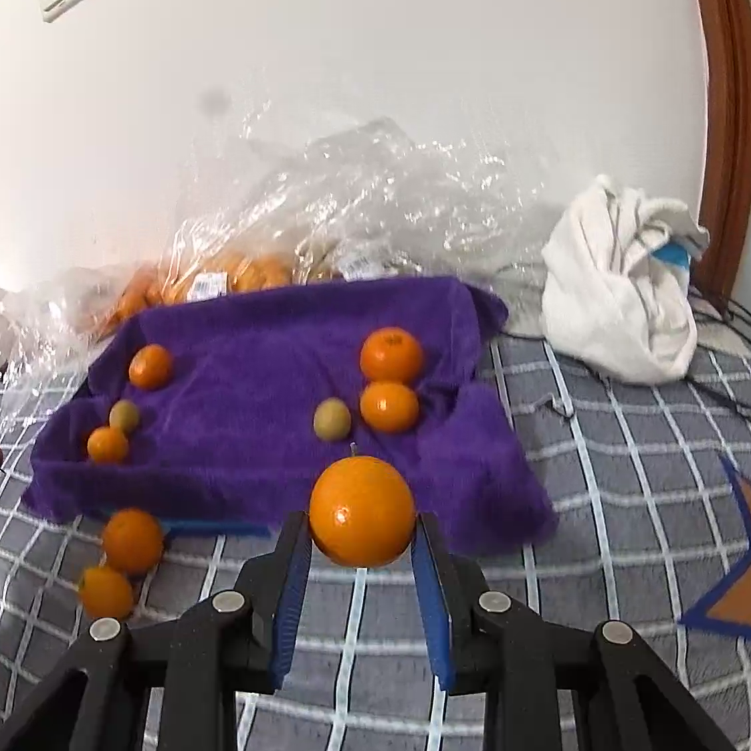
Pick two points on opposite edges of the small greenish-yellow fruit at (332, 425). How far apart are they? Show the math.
Actual span ≈ 2.7 cm
Endpoints: (332, 397), (332, 441)
Apparent span = 441 - 397 = 44 px
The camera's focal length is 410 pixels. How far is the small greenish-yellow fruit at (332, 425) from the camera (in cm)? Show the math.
Depth = focal length * actual span / apparent span = 410 * 2.7 / 44 = 25.2 cm
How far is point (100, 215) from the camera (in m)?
0.458
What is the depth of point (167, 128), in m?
0.377
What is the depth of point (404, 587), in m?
0.191
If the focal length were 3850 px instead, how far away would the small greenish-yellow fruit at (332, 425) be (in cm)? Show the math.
Depth = focal length * actual span / apparent span = 3850 * 2.7 / 44 = 236.2 cm
